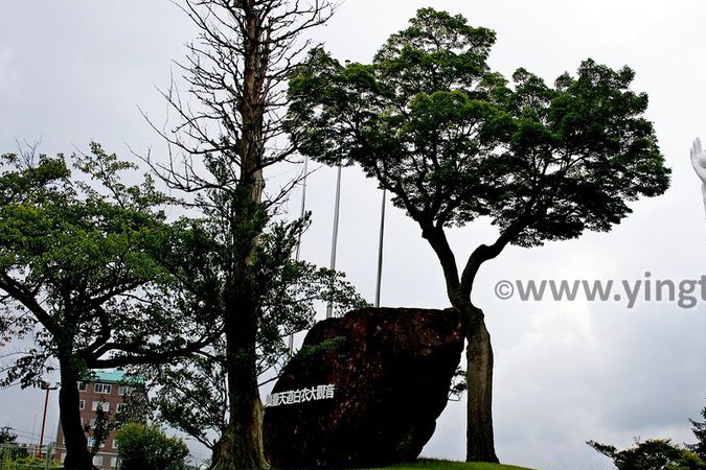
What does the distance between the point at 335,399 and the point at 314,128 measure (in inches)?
291

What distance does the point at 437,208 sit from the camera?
64.7ft

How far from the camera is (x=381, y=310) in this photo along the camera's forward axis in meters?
15.9

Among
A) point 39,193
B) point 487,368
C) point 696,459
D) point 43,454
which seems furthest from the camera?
point 43,454

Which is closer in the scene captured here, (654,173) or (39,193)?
(654,173)

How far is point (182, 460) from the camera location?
39.7 meters

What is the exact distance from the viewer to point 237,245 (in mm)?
13160

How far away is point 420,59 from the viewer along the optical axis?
64.0ft

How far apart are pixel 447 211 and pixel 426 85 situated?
3.30 metres

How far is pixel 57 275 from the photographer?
21107 mm

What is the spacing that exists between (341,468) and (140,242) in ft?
30.9

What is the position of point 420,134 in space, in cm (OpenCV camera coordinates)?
(164, -241, 1836)

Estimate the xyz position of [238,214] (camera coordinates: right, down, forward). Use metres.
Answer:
(-1.95, -0.34, 13.34)

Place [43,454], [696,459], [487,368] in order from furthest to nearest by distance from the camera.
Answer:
[43,454], [487,368], [696,459]

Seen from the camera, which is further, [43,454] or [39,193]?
[43,454]

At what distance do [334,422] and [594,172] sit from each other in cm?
908

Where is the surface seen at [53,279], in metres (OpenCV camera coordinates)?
(-8.13, 1.23, 21.30)

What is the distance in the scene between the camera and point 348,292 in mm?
18319

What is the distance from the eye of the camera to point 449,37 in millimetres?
20511

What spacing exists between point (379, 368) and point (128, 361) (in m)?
10.9

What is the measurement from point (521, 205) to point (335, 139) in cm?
521

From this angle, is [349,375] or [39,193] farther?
[39,193]

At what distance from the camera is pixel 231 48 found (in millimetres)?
14525
